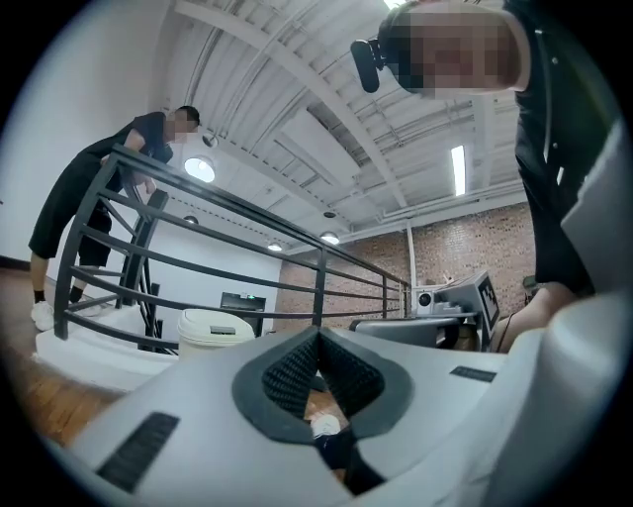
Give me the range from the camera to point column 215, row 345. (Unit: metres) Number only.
0.315
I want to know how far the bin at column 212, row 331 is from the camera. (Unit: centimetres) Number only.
33.1
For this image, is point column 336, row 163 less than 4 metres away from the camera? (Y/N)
Y.
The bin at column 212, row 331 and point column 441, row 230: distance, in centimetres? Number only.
530.4
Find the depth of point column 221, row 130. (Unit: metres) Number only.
2.395
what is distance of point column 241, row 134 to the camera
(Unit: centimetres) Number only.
256.6
